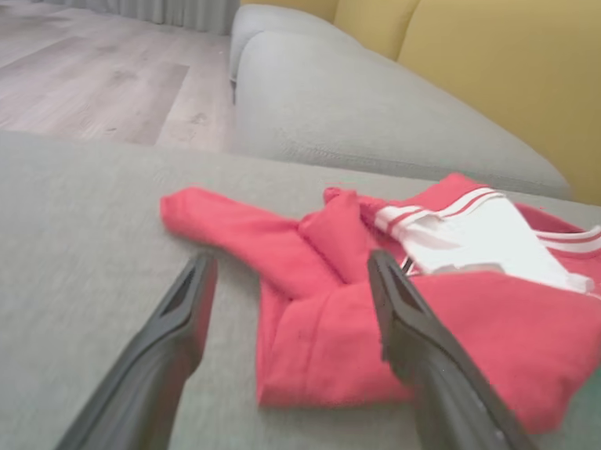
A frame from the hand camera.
Question: How far from the camera would you say point (149, 17) is? Roughly is fine.
Answer: From the viewpoint of this photo, point (149, 17) is 10 ft away.

Question: How far apart are point (14, 12) and the yellow backrest at (571, 75) in real space, point to point? Roughly is fine.
Answer: The vector from point (14, 12) to the yellow backrest at (571, 75) has a length of 10 ft.

Question: Could you estimate how much farther point (233, 3) is from the camera than point (88, 185)? Roughly is fine.
Answer: Point (233, 3) is more remote from the camera than point (88, 185) by 9 ft.

Question: Am I right that point (193, 1) is closer to the camera than point (251, 109), or not? Answer yes or no.
Answer: No

Question: How far back from the lens is point (14, 12)? Roughly is fine.
Answer: Seen from the camera, point (14, 12) lies at a depth of 8 ft.

Question: Out of point (306, 42) and the yellow backrest at (571, 75), which one is the farther away?
Answer: In terms of distance to the camera, between point (306, 42) and the yellow backrest at (571, 75) the larger belongs to point (306, 42).

